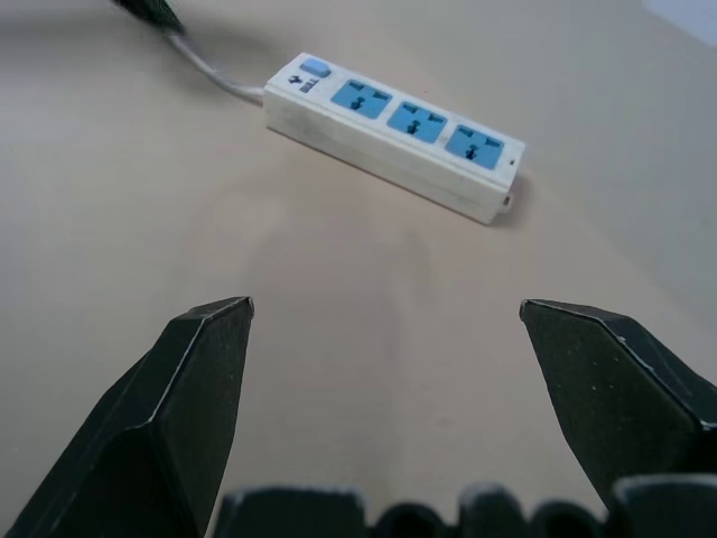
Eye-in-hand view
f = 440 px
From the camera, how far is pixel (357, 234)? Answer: 28.3 centimetres
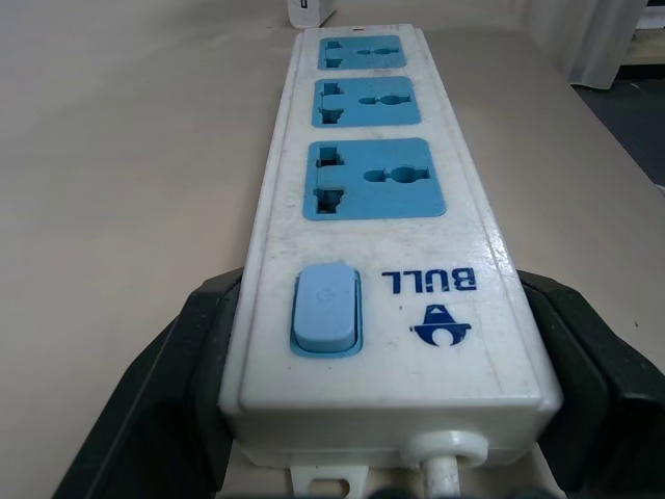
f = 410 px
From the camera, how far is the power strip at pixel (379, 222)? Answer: 9.0 centimetres
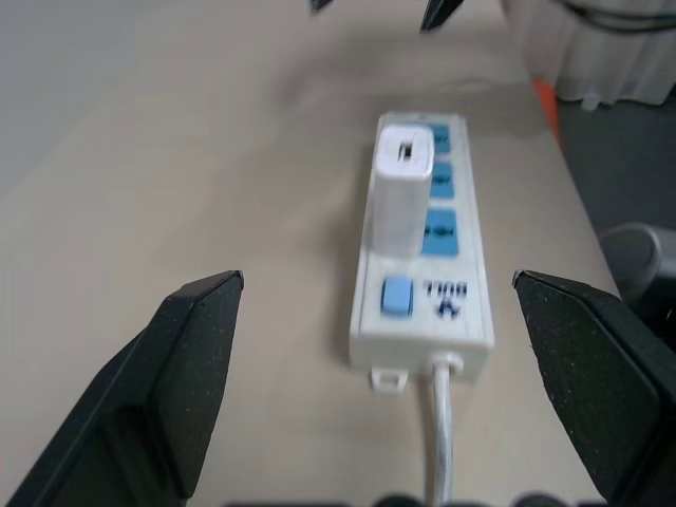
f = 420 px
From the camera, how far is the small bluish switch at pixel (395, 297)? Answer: 15.4 centimetres
